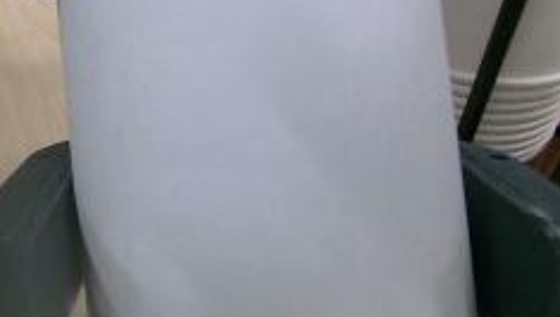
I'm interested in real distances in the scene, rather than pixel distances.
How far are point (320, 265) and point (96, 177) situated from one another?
3.2 centimetres

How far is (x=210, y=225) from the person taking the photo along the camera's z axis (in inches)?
2.59

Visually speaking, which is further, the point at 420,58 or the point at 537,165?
the point at 537,165

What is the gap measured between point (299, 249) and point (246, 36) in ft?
0.09

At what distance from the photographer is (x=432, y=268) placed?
0.248 ft

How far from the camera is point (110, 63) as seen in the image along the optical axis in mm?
64

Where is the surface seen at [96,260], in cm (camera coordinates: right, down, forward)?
(-2.7, 1.5, 7.3)

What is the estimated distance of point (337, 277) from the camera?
6.9 centimetres

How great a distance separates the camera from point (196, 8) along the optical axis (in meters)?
0.06

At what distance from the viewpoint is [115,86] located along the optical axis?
0.213ft

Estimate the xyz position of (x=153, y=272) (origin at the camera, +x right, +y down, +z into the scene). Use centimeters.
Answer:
(-1.7, 1.5, 6.8)

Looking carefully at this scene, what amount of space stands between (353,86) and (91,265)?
45 millimetres

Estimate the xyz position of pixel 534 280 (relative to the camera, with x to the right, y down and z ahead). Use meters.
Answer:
(0.033, 0.016, 0.073)

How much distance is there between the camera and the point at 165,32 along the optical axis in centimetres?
6.1

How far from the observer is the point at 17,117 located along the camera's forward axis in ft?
0.82

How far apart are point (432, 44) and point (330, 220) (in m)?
0.03

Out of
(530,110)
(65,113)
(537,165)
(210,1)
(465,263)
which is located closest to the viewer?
(210,1)

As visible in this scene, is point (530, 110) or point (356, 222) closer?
point (356, 222)

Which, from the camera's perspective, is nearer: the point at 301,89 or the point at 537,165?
the point at 301,89

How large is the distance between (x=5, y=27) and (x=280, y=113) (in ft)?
1.02

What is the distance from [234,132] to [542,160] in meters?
0.19

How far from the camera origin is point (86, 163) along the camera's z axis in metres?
0.07

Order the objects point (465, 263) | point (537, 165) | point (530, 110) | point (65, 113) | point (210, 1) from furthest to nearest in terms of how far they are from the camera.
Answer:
point (65, 113)
point (537, 165)
point (530, 110)
point (465, 263)
point (210, 1)
